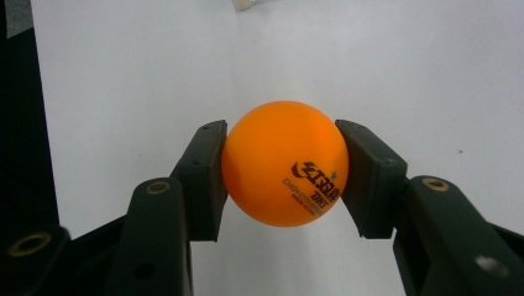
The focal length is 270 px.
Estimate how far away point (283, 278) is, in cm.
17.8
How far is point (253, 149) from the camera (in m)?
0.085
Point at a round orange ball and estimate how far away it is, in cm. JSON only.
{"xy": [284, 163], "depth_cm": 8.3}
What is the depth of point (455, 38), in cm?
18.1
